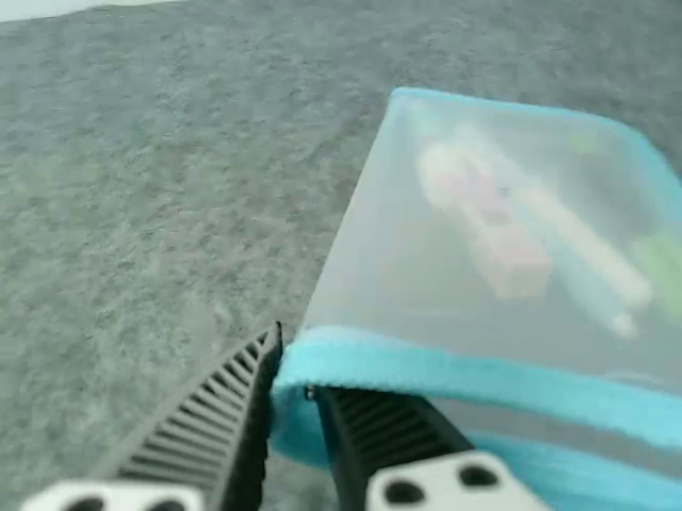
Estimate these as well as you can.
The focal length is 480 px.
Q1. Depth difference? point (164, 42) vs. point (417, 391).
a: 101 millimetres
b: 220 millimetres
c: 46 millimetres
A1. b

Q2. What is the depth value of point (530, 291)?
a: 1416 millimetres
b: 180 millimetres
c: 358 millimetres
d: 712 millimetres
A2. b

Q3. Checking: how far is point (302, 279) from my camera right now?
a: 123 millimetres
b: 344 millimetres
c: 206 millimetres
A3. c

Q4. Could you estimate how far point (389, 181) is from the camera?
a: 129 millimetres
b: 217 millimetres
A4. b

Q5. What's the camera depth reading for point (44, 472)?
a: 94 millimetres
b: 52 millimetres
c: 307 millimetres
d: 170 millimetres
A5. d

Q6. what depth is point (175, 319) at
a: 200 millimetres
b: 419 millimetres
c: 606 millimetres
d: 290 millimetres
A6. a

